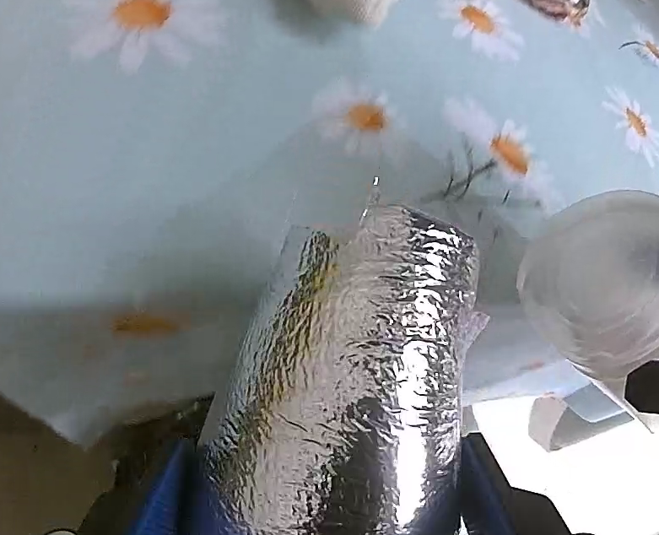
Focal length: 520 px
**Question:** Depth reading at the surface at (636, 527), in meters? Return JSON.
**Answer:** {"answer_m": 1.218}

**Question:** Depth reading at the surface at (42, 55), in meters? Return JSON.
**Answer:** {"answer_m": 0.162}

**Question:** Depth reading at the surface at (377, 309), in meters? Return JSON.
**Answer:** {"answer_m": 0.096}

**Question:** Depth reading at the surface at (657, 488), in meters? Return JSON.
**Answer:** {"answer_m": 1.302}

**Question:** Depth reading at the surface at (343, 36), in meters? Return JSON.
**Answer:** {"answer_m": 0.219}

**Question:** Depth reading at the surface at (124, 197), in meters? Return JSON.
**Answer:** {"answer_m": 0.156}

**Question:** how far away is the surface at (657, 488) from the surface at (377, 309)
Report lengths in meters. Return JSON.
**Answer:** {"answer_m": 1.725}

